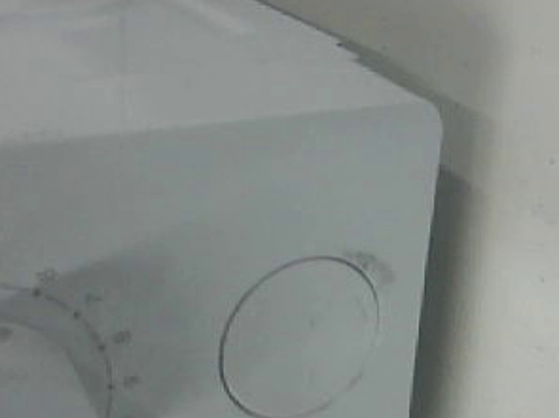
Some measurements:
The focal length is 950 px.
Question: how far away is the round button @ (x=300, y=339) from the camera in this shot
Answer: Approx. 6.9 in

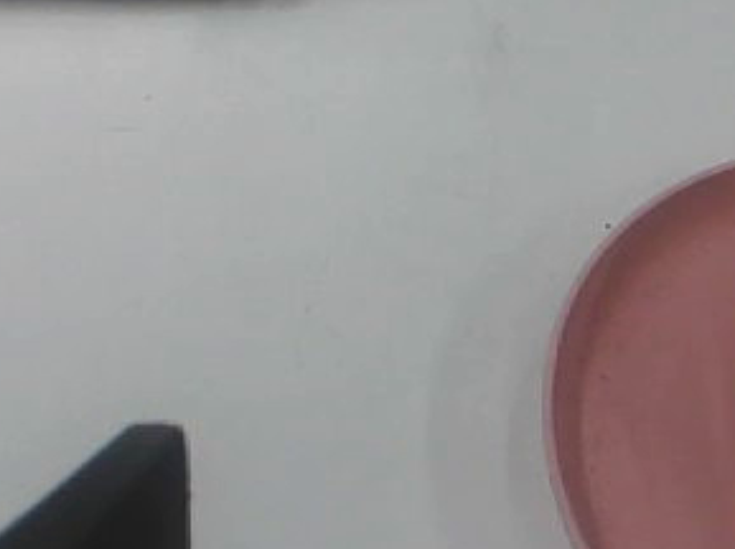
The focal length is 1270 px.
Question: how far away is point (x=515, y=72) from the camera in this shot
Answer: Approx. 19.4 in

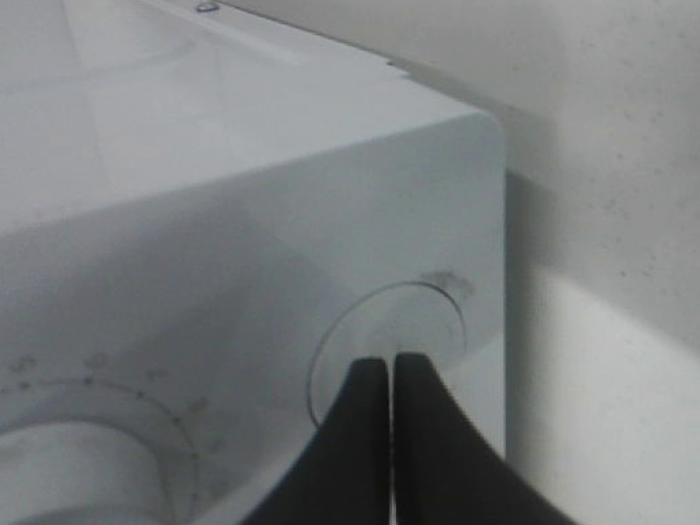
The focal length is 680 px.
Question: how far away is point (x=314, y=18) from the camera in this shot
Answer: Approx. 9.0 in

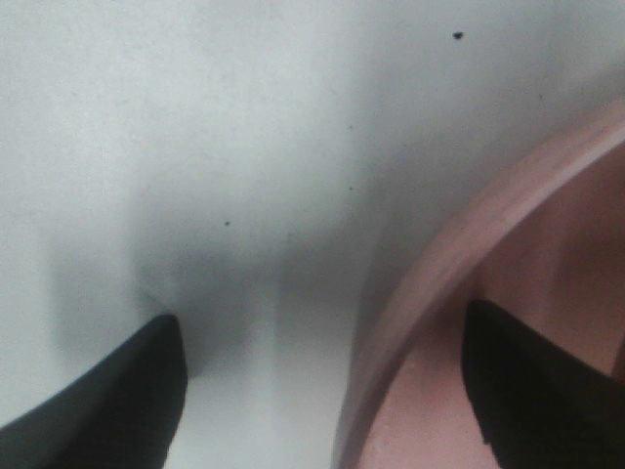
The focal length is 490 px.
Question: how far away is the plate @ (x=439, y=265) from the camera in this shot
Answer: Approx. 4.5 in

